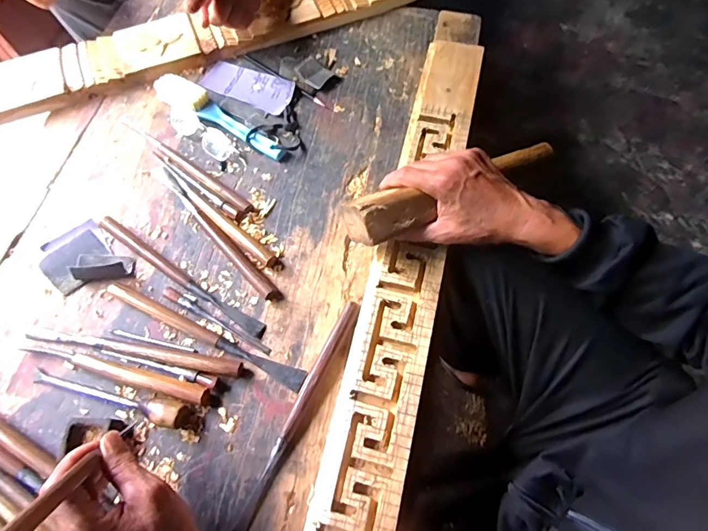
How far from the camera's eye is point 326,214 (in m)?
0.563

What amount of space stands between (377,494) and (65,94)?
0.693 metres

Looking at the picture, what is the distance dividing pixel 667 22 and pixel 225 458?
5.820 ft

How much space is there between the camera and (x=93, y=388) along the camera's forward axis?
1.562 feet

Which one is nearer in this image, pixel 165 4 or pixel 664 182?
pixel 165 4

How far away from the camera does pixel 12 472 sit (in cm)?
44.0

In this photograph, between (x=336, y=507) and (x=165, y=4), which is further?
(x=165, y=4)

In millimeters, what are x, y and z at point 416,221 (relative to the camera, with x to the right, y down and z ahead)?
(69, -48, 468)

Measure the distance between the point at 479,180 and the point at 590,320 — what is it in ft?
0.691

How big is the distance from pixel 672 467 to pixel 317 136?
53.6cm

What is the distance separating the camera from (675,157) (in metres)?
1.161

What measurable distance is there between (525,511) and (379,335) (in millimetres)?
238

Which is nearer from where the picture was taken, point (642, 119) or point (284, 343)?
point (284, 343)

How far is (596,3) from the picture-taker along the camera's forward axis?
1.418 meters

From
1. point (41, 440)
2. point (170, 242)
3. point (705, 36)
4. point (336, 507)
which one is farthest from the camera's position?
point (705, 36)

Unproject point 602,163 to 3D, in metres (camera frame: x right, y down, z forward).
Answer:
(0.670, -0.275, 1.152)

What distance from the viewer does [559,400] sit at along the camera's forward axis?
1.728 ft

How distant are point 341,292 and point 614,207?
0.909 metres

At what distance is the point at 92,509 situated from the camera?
316 millimetres

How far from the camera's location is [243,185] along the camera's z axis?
591mm

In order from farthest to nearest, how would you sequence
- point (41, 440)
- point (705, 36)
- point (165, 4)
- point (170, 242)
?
point (705, 36) → point (165, 4) → point (170, 242) → point (41, 440)

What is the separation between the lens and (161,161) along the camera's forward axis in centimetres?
60.1

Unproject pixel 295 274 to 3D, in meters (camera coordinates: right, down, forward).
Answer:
(-0.073, 0.011, 0.532)
